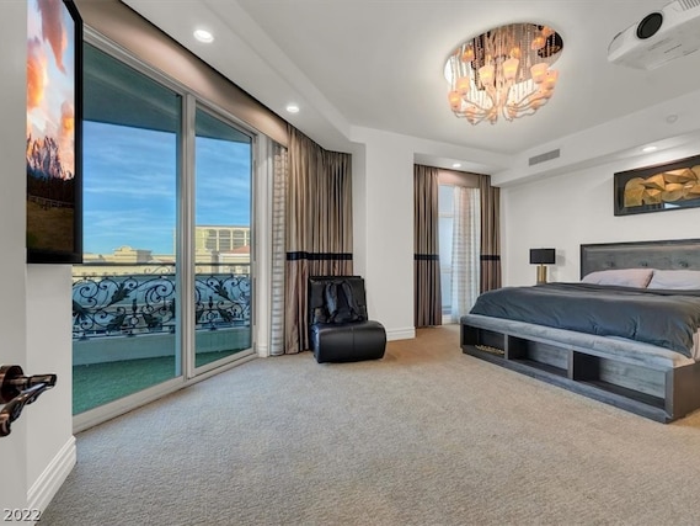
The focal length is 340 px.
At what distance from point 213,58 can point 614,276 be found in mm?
4893

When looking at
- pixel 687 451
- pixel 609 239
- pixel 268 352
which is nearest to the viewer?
pixel 687 451

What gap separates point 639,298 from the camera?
8.66 feet

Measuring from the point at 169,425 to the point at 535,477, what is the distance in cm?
212

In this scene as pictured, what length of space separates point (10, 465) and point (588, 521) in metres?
1.84

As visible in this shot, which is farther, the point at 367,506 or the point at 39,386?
the point at 367,506

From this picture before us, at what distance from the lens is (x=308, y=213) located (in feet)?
13.5

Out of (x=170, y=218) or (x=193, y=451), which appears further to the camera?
(x=170, y=218)

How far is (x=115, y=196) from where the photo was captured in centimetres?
260

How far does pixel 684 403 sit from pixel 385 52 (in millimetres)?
3378

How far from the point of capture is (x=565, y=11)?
2.35 m

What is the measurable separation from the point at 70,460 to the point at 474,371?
2974mm

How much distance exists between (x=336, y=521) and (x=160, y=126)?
301cm

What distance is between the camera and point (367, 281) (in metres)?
4.41

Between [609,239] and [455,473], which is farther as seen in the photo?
[609,239]

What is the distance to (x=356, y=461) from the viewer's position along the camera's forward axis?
1.76 meters

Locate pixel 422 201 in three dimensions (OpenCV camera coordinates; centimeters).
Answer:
(117, -98, 536)

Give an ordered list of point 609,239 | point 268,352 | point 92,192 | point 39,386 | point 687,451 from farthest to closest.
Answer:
1. point 609,239
2. point 268,352
3. point 92,192
4. point 687,451
5. point 39,386

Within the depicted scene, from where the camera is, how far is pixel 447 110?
3.90 m

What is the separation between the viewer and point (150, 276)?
278 centimetres

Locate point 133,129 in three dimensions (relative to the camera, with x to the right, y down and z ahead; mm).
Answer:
(-1698, -1044, 2687)

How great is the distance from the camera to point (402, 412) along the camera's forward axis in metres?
2.32

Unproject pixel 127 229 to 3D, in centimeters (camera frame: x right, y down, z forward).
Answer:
(-172, -26, 265)
